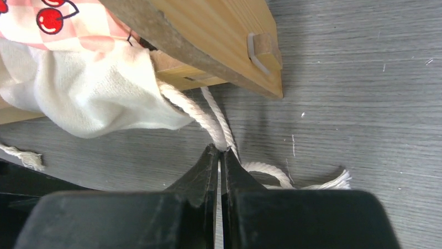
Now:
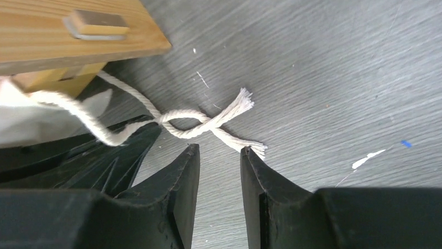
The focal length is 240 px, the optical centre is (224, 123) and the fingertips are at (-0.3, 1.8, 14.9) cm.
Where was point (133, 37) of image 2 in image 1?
[269, 76]
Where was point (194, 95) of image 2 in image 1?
[274, 153]
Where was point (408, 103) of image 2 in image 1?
out of view
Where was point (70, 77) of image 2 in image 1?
[195, 79]
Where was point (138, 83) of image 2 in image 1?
[224, 109]
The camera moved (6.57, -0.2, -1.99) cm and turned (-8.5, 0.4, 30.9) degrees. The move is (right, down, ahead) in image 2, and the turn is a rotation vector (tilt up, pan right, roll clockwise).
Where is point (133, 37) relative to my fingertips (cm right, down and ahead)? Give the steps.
In image 1: (269, 76)
Lens distortion: small
Without the rotation = (269, 76) rotated by (8.5, -0.4, -30.9) degrees = (228, 22)
Disparity in x = 228 − 133 = 95 px
Pixels from centre = 228 − 224 = 4 px
Depth = (focal length × move right − pixels from centre × move ahead) / disparity = (240 × 6.57 − 4 × (-1.99)) / 95 = (1576.8 − (-7.96)) / 95 = 1584.76 / 95 = 16.7 cm
Right of the camera = (x − centre x) × depth / focal length = (133 − 224) × 16.7 / 240 = -6.3 cm
Down from the camera = (y − centre y) × depth / focal length = (37 − 123) × 16.7 / 240 = -6.0 cm
From the fingertips = (right, down, depth) − fingertips = (-6.3, -6.0, 16.7) − (-0.3, 1.8, 14.9) = (-6.0, -7.8, 1.8) cm
Would closing now pinch that exact spot? no
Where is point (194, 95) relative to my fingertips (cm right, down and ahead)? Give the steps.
In image 1: (274, 153)
Lens distortion: small
Without the rotation = (274, 153) rotated by (8.5, -0.4, -30.9) degrees = (271, 89)
Disparity in x = 271 − 194 = 77 px
Pixels from centre = 271 − 224 = 47 px
Depth = (focal length × move right − pixels from centre × move ahead) / disparity = (240 × 6.57 − 47 × (-1.99)) / 77 = (1576.8 − (-93.53)) / 77 = 1670.33 / 77 = 21.7 cm
Right of the camera = (x − centre x) × depth / focal length = (194 − 224) × 21.7 / 240 = -2.7 cm
Down from the camera = (y − centre y) × depth / focal length = (95 − 123) × 21.7 / 240 = -2.5 cm
From the fingertips = (right, down, depth) − fingertips = (-2.7, -2.5, 21.7) − (-0.3, 1.8, 14.9) = (-2.4, -4.3, 6.8) cm
Would closing now pinch that exact spot? no
